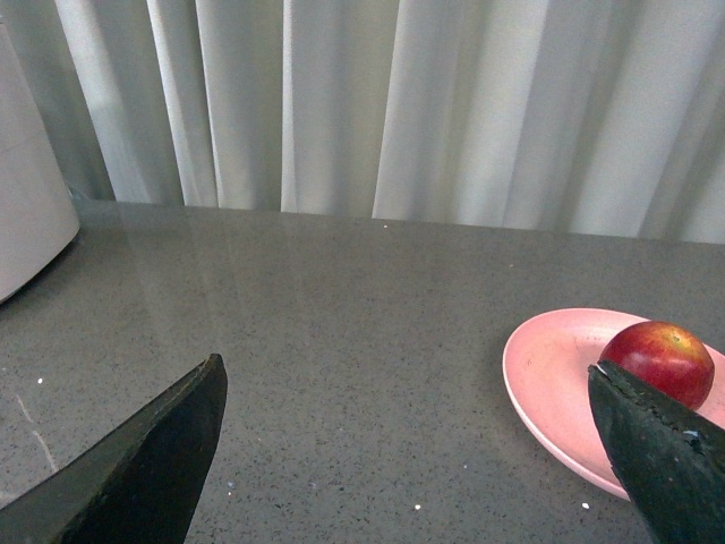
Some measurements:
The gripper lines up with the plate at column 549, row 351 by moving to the right.
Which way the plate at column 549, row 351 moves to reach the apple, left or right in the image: right.
